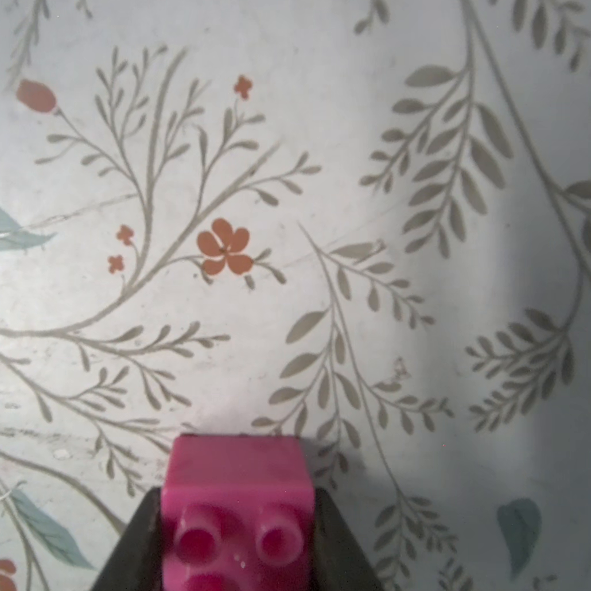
**Question:** Could you work out how far sideways the hand has to go to line up with the pink two-by-two brick near <238, 527> (millimetres)?
**Answer:** left by 1

